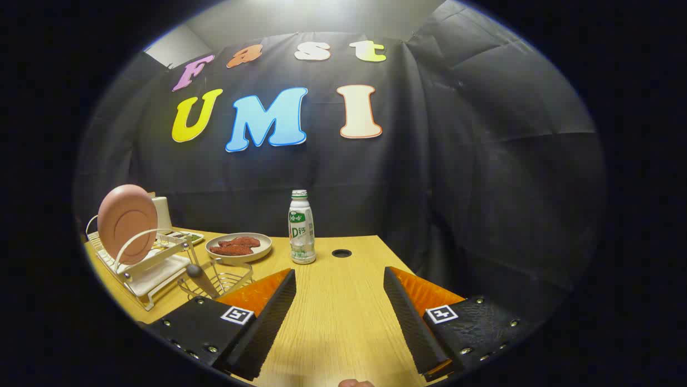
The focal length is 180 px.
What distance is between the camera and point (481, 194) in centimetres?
43.8

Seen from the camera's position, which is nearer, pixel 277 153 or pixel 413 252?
pixel 277 153

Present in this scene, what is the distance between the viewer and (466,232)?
0.488 m

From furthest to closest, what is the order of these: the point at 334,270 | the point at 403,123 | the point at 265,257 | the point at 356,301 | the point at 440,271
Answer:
the point at 403,123, the point at 440,271, the point at 265,257, the point at 334,270, the point at 356,301

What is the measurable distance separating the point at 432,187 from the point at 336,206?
0.404 metres

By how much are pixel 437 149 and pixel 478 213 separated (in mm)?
345

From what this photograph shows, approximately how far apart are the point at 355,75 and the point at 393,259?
2.786 ft

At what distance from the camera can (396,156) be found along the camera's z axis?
68.5 centimetres

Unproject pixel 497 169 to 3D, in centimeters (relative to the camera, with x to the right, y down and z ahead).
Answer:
(43.8, -8.4, 37.6)

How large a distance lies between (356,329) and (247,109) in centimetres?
87.9

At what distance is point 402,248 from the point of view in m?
0.693

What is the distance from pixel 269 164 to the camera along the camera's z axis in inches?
25.09

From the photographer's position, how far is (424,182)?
702mm

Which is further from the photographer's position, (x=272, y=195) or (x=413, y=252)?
(x=413, y=252)

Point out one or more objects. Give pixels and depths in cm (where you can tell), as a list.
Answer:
- dish rack (143,264)
- upright bottle (301,227): 38.9 cm
- tabletop (338,313): 20.8 cm
- shallow beige dish (239,248): 40.5 cm

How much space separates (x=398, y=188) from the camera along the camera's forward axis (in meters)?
0.687

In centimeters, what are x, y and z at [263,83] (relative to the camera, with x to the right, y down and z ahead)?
(-36.1, -57.7, 62.9)

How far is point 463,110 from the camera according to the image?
48.6 centimetres
